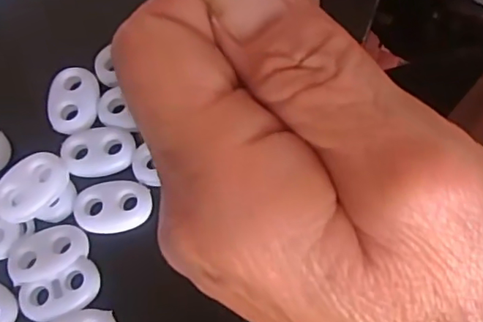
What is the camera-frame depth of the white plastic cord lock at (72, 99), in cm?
17.5
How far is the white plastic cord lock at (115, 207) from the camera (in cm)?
16.4
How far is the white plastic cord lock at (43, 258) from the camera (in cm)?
15.9
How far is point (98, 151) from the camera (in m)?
0.167
